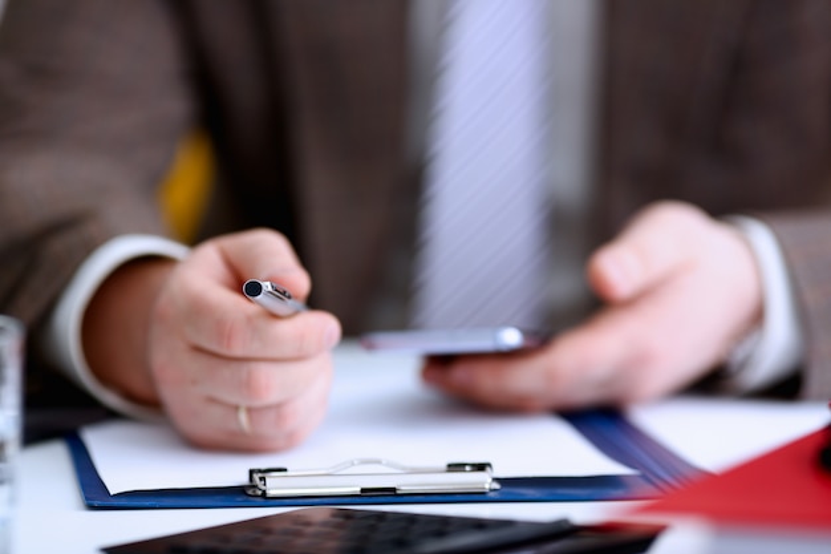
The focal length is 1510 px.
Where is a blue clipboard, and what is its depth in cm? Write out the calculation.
Position in the image: (513, 490)
Endpoints: (82, 496), (698, 469)
Apparent span = sqrt((698 - 82)^2 + (496 - 469)^2) = 617 px
Actual span: about 25.6 cm
Depth = focal length * actual span / apparent span = 1510 * 25.6 / 617 = 62.7 cm
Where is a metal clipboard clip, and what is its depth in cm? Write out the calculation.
Position in the image: (371, 480)
Endpoints: (246, 488), (493, 477)
Apparent span = sqrt((493 - 246)^2 + (488 - 477)^2) = 247 px
Actual span: about 9.9 cm
Depth = focal length * actual span / apparent span = 1510 * 9.9 / 247 = 60.5 cm
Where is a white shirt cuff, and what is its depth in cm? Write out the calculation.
Position in the image: (76, 308)
Endpoints: (80, 385), (121, 235)
Apparent span = sqrt((121 - 80)^2 + (385 - 235)^2) = 156 px
Actual span: about 8.1 cm
Depth = focal length * actual span / apparent span = 1510 * 8.1 / 156 = 78.4 cm
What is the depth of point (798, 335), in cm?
82.9
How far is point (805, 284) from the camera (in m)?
0.824
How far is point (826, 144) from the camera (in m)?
1.113
